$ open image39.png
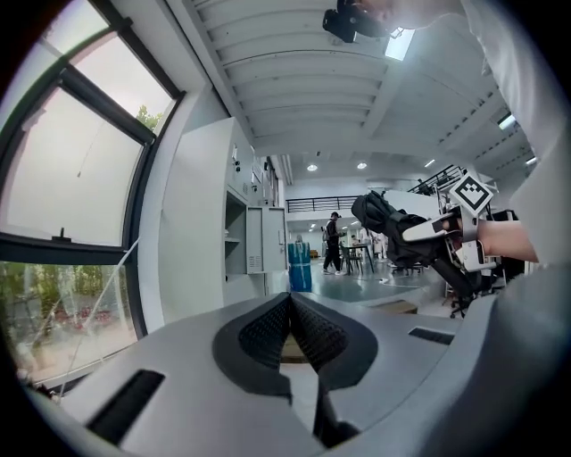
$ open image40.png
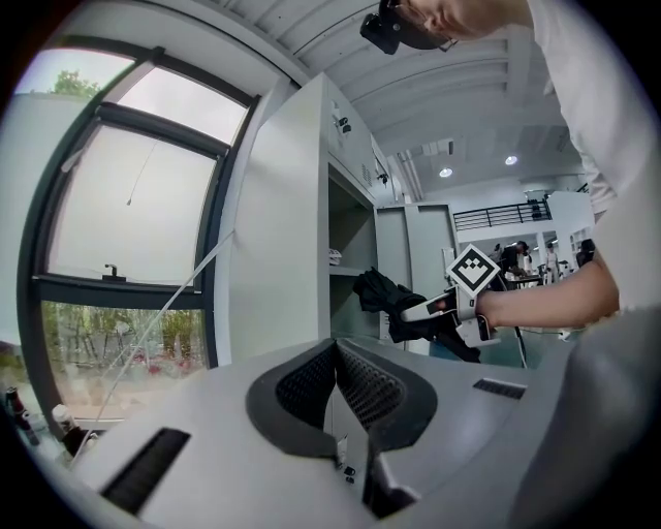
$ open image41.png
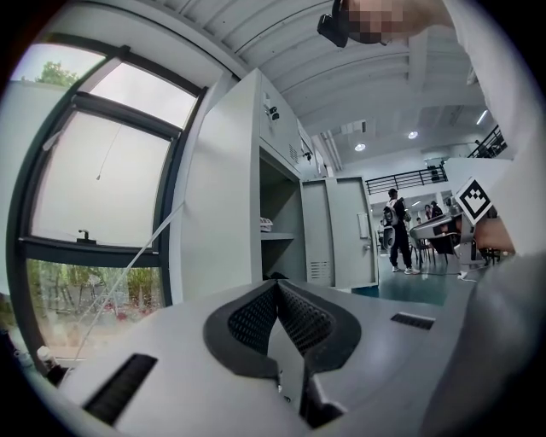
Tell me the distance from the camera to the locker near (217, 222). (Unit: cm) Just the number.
29
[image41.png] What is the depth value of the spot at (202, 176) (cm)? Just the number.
40
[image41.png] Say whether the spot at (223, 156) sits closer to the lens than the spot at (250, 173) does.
no
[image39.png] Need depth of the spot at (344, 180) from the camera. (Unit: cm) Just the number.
378
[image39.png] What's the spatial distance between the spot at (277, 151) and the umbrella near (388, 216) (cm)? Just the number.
218
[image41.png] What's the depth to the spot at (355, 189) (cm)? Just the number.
44
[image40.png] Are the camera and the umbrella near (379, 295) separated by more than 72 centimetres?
no
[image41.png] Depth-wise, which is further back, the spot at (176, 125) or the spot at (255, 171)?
spot at (176, 125)
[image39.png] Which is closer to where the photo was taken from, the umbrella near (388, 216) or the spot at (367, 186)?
umbrella near (388, 216)
